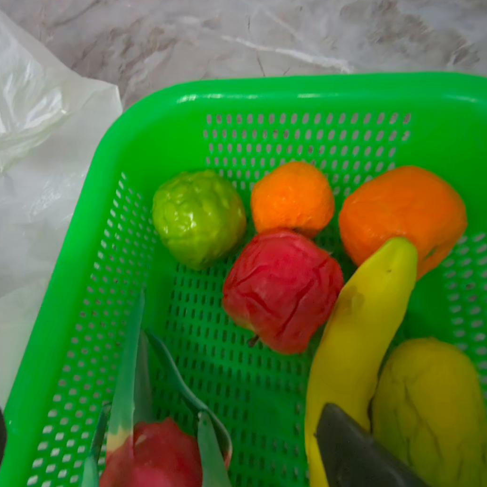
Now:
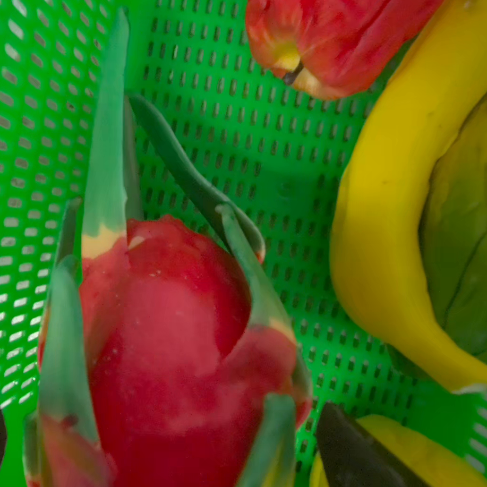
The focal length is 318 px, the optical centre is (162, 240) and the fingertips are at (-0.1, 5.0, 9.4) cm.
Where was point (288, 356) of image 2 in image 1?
out of view
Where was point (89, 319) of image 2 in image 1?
out of view
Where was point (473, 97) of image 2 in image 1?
[374, 359]
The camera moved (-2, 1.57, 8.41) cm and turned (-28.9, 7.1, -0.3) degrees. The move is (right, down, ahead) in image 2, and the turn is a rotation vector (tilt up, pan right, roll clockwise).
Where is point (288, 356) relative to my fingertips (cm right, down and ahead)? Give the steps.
In image 1: out of view, so can't triangulate
Estimated depth ≈ 9.0 cm
Right of the camera ≈ 3.6 cm
Down from the camera ≈ 3.1 cm
From the fingertips = (right, down, depth) - fingertips = (3.6, 3.1, 9.0) - (-0.1, 5.0, 9.4) = (3.7, -1.9, -0.4) cm
Between the fingers? no
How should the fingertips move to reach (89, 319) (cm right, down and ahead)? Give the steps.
In image 1: out of view, so can't triangulate
Estimated depth ≈ 9.2 cm
Right of the camera ≈ -2.1 cm
Down from the camera ≈ 2.1 cm
From the fingertips = (right, down, depth) - fingertips = (-2.1, 2.1, 9.2) - (-0.1, 5.0, 9.4) = (-2.0, -2.9, -0.2) cm
Between the fingers? no
